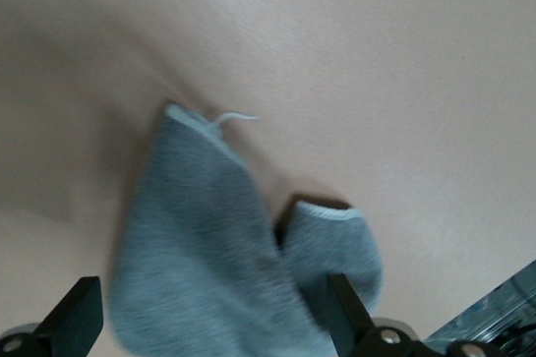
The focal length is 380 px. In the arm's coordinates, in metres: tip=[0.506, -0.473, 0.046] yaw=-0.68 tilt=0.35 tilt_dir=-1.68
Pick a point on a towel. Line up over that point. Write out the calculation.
Towel: pixel (207, 301)
Spot straight below the gripper: (202, 213)
Offset right in the picture ≈ -0.001 m
Offset up in the picture ≈ -0.060 m
Picture right, in the arm's axes = (cos(yaw), sin(yaw)) = (cos(-0.68), sin(-0.68)) = (0.778, -0.629)
Picture up, in the arm's axes = (-sin(yaw), cos(yaw)) = (0.629, 0.778)
Move = offset right × picture right + offset up × picture up = -0.001 × (0.778, -0.629) + (-0.060) × (0.629, 0.778) = (-0.039, -0.046) m
New position = tip + move = (0.506, -0.473) + (-0.039, -0.046) = (0.467, -0.519) m
Distance to move = √((-0.039)² + (-0.046)²) = 0.060 m
Lined up before the move (within 0.02 m)? 0.060 ≥ 0.02, so no
